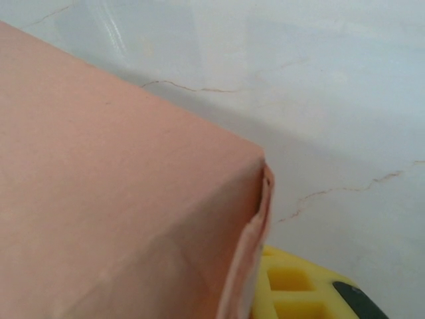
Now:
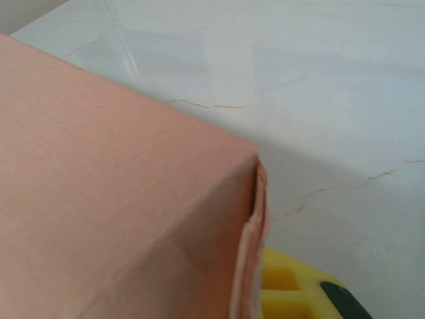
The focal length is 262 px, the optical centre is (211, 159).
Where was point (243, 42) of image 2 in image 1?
[236, 13]
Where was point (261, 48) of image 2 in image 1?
[257, 21]
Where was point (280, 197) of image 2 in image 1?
[274, 199]
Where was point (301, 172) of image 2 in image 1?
[298, 171]
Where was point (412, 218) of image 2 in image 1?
[420, 229]
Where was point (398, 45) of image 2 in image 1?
[411, 22]
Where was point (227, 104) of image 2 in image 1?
[217, 87]
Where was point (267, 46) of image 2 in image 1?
[263, 19]
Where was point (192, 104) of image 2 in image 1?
[177, 86]
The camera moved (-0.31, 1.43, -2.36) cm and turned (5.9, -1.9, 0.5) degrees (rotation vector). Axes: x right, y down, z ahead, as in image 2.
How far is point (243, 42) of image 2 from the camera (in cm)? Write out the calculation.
In image 1: (236, 13)
Lens distortion: small
Corrected for the turn = (236, 13) rotated by (-5.9, 1.9, -0.5) degrees = (242, 46)
Shift in y = 46 - 42 = 4 px, too small to triangulate
Estimated depth ≈ 30.4 cm
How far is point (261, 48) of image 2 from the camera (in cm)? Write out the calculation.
In image 1: (257, 21)
Lens distortion: small
Corrected for the turn = (257, 21) rotated by (-5.9, 1.9, -0.5) degrees = (263, 53)
Shift in y = 53 - 48 = 5 px, too small to triangulate
Estimated depth ≈ 29.0 cm
